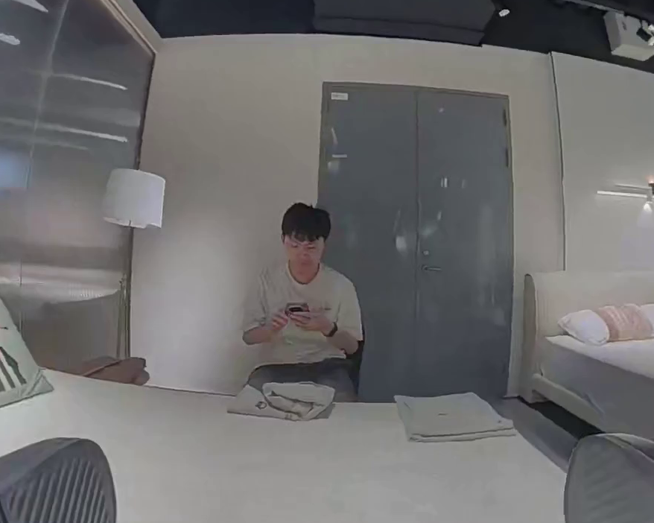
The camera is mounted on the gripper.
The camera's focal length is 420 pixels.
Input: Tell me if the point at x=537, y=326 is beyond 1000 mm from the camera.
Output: Yep
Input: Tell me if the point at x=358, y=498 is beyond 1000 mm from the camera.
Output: Nope
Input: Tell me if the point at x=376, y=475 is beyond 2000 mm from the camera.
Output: Nope
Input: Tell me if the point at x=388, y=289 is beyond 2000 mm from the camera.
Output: Yep
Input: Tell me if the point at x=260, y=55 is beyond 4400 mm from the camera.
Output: Nope
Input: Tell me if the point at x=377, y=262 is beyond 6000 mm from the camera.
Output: Nope
